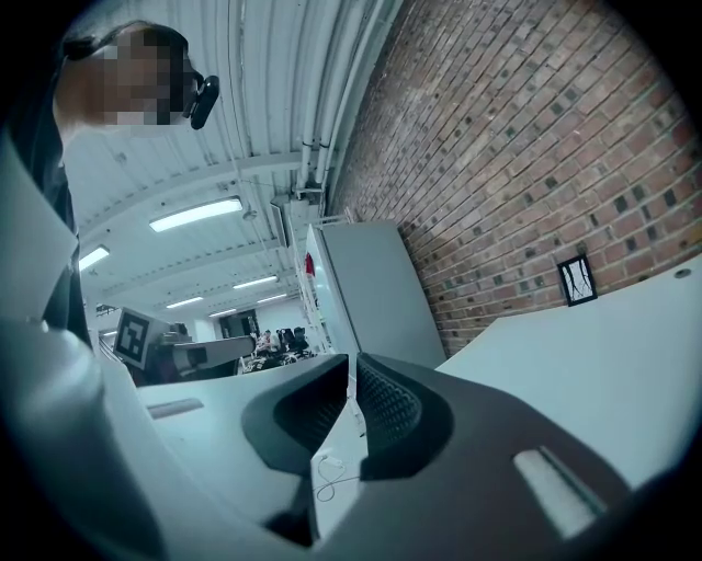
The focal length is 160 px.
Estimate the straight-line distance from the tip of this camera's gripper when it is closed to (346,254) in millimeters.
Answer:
804

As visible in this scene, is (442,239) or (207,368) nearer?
(207,368)

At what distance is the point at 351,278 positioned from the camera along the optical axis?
0.86 meters

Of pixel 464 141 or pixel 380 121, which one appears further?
pixel 380 121

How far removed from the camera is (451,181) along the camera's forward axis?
68.0cm

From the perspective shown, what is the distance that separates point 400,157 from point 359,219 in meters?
0.82

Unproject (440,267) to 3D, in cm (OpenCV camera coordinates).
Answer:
(52.3, -3.2, 89.5)

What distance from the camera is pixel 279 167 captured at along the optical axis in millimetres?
1611

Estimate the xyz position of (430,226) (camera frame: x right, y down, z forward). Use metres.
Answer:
(0.465, -0.275, 0.889)

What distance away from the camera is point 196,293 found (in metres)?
3.08

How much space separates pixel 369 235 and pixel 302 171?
49.15 inches

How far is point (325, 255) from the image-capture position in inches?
33.81

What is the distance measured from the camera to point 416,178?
874mm

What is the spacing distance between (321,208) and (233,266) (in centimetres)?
243.5

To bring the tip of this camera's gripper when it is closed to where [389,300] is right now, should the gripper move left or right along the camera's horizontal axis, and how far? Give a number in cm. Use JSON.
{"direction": "right", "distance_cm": 22.4}

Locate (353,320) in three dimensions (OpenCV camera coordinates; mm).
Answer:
(16, 233, 797)

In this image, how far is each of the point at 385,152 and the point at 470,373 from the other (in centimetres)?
133.9

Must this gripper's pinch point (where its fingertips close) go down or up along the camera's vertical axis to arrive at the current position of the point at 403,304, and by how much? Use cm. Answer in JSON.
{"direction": "down", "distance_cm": 12.2}

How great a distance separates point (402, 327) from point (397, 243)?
20.22 inches

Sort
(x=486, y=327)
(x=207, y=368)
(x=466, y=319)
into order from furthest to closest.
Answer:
1. (x=466, y=319)
2. (x=486, y=327)
3. (x=207, y=368)

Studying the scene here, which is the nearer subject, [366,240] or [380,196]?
[366,240]

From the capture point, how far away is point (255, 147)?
4.717 feet

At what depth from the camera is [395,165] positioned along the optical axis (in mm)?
992

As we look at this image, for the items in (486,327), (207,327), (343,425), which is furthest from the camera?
(207,327)

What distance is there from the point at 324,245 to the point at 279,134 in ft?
5.27

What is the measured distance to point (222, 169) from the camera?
4.567 feet

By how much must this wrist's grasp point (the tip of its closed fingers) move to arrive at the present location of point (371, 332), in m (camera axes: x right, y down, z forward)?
(0.111, 0.246, 0.697)
